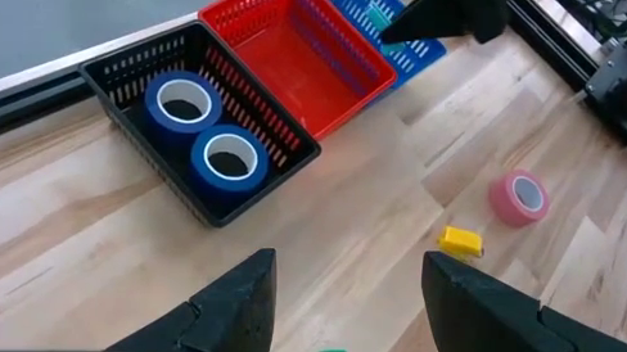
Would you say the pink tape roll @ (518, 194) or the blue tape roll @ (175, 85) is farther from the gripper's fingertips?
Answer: the pink tape roll
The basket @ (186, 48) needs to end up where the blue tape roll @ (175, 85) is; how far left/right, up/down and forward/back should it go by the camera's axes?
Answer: left: 0.8 cm, down: 3.4 cm, back: 0.6 cm
